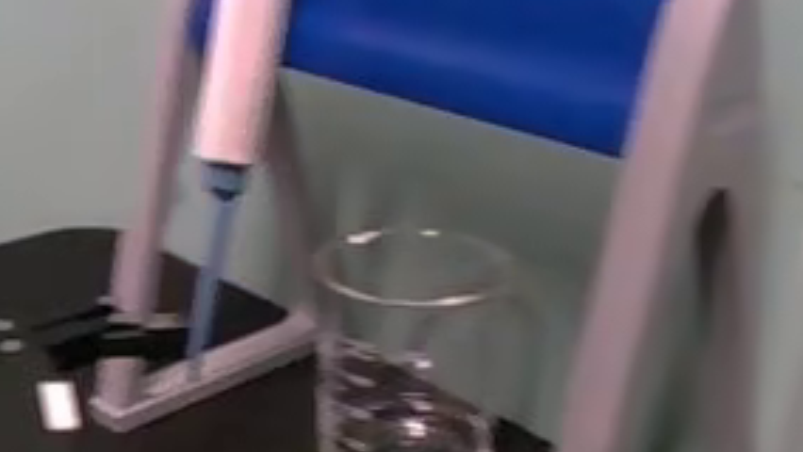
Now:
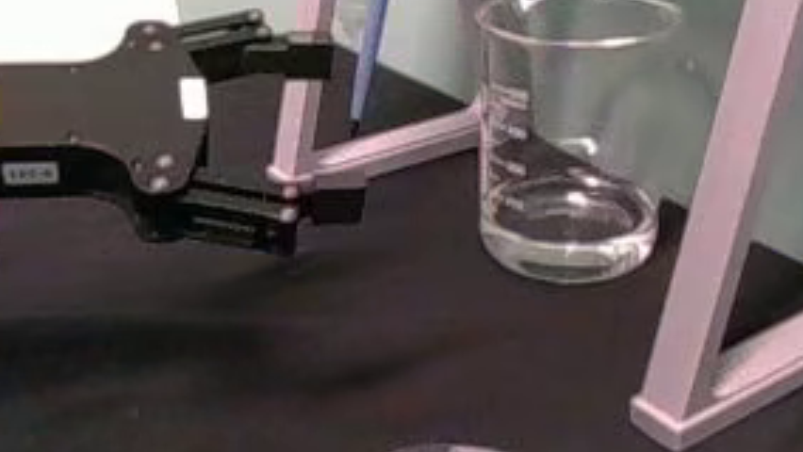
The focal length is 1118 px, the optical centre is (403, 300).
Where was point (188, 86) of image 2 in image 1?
[51, 391]
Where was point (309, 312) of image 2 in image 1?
out of view
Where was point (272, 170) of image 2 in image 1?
[98, 404]
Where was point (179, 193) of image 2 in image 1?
out of view
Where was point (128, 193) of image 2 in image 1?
out of view
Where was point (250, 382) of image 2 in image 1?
out of view
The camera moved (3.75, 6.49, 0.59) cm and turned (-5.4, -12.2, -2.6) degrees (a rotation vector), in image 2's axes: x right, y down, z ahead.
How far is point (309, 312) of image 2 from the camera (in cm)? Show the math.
In image 1: out of view, so can't triangulate
Depth ≈ 50.0 cm
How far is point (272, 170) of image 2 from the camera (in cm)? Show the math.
In image 1: (98, 404)
Lens distortion: small
Corrected for the turn = (98, 404) rotated by (5.4, 12.2, 2.6) degrees = (342, 288)
Shift in y = 288 − 170 = 118 px
Pixels from centre = 288 − 300 = -12 px
Depth = (focal length × move down − pixels from centre × move ahead) ÷ shift = (1118 × 6.49 − (-12) × 0.59) ÷ 118 = (7255.82 − (-7.08)) ÷ 118 = 7262.9 ÷ 118 = 61.5 cm
